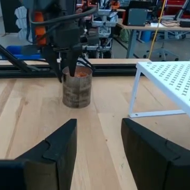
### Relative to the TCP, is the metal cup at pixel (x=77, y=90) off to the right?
Nope.

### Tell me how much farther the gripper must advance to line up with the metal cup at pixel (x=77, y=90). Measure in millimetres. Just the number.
300

